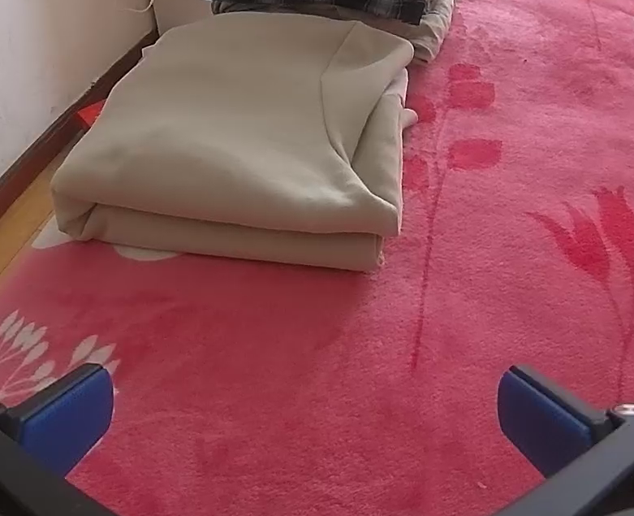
Question: How much distance separates the camera from the bed @ (576, 184)?
Answer: 0.448 metres

Question: Next, the distance between the folded beige garment @ (243, 136) and the bed @ (576, 184).
Answer: 0.259 metres

Question: Need depth of the folded beige garment @ (243, 136) from the camera.
Answer: 0.408 metres

Question: Not the pixel distance, the real one: how far is the surface at (262, 299) from the surface at (601, 52)?
Answer: 0.469 metres

